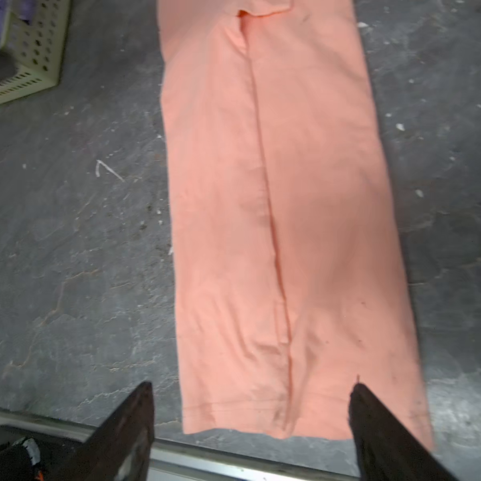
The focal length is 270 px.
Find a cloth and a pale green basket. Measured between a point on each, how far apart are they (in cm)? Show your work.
Cloth: pixel (294, 319), depth ≈ 24.7 cm
Pale green basket: pixel (33, 42), depth ≈ 42.1 cm
Offset in the image plane ≈ 52.4 cm
Depth offset = 42.1 − 24.7 = 17.4 cm
Total distance = √(offset in the image plane² + depth offset²) = √(52.4² + 17.4²) = 55.2 cm
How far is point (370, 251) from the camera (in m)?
0.225
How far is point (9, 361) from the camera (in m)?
0.433
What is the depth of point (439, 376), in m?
0.197
